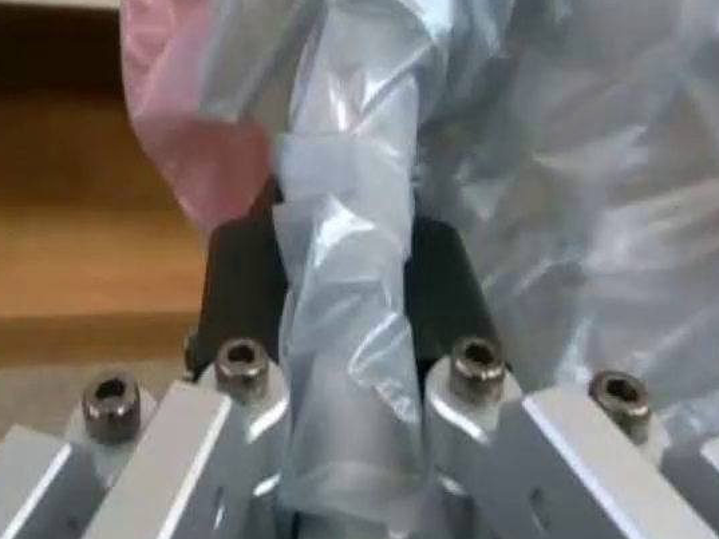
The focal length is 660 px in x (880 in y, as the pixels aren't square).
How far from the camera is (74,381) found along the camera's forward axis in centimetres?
51.1

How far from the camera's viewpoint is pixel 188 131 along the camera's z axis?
0.141m

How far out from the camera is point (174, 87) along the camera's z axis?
5.45 inches

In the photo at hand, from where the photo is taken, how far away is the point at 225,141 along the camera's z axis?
13.8cm

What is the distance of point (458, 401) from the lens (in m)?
0.094

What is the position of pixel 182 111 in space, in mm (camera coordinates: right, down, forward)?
(-39, -26, 138)

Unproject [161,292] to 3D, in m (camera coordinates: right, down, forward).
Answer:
(-0.157, 0.014, 0.504)

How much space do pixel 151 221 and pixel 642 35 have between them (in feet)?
1.526

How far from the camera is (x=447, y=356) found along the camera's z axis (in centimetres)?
9.9

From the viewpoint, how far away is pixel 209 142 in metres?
0.140

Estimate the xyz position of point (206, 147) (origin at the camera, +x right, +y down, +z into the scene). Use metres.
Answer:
(-0.034, -0.020, 0.141)

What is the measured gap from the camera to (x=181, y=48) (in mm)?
137

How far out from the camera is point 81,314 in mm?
474
